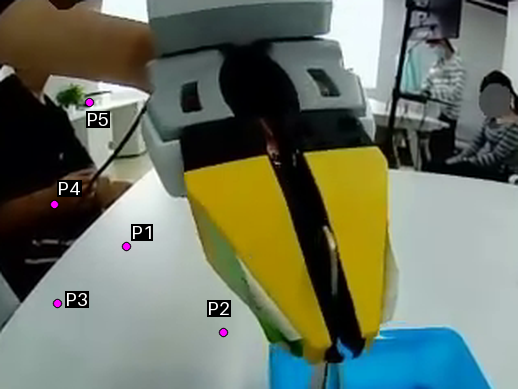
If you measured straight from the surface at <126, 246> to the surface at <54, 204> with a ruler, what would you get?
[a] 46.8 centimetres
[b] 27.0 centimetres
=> a
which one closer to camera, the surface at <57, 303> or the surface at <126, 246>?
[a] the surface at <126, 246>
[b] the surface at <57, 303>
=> b
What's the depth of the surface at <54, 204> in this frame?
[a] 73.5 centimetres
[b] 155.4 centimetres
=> a
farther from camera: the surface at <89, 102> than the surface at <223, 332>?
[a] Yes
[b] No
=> a
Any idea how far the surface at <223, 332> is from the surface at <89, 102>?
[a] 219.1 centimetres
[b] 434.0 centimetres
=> b
